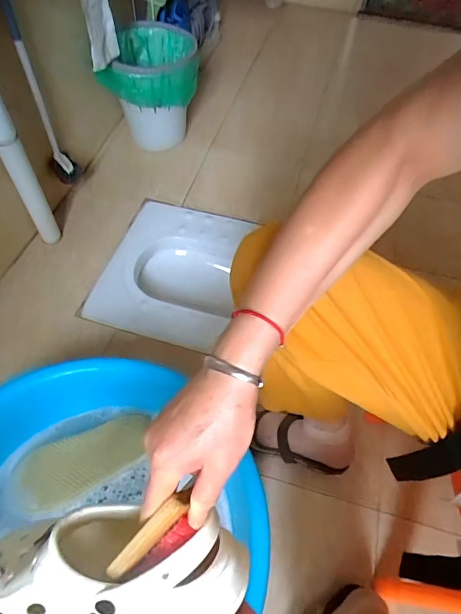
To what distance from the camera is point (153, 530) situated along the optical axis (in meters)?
0.295

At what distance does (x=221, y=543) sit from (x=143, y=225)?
0.883 m

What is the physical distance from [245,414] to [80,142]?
115.0cm

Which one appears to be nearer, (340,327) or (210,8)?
(340,327)

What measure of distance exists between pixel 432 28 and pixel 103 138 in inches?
69.87

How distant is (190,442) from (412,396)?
0.878 ft

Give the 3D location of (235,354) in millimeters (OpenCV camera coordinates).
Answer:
(3, 34, 284)

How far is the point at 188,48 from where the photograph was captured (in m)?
1.065

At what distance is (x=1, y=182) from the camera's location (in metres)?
0.828

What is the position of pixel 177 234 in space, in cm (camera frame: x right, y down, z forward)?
(-14.3, -19.4, 106.3)

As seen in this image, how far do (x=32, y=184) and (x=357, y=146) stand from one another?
0.793m

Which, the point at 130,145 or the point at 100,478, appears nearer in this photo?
the point at 100,478

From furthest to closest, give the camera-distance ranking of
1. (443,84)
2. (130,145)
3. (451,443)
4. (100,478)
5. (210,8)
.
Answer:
(210,8)
(130,145)
(100,478)
(451,443)
(443,84)

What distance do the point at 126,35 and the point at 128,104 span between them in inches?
8.28

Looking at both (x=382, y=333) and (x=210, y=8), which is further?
(x=210, y=8)

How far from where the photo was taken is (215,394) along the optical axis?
27.9 cm

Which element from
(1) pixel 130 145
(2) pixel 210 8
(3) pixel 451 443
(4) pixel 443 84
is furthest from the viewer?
(2) pixel 210 8

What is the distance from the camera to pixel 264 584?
49.7 centimetres

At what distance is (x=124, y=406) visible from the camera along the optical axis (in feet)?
2.321

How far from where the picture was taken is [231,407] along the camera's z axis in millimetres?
276

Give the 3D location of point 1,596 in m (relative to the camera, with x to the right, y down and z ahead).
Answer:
(-0.184, 0.234, 0.318)

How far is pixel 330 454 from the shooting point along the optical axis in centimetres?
67.9

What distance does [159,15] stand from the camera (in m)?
1.165
